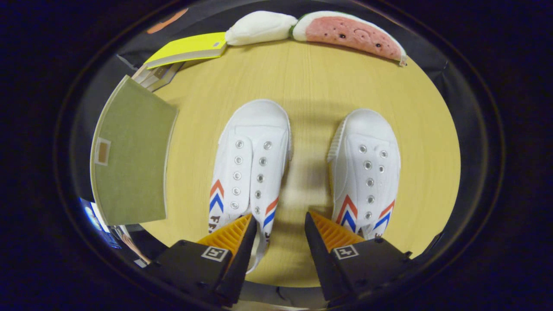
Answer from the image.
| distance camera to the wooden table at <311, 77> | 0.20m. |
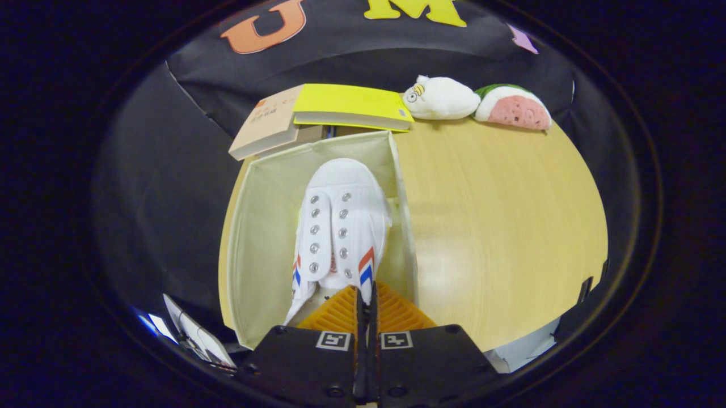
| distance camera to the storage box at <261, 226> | 0.21m. |
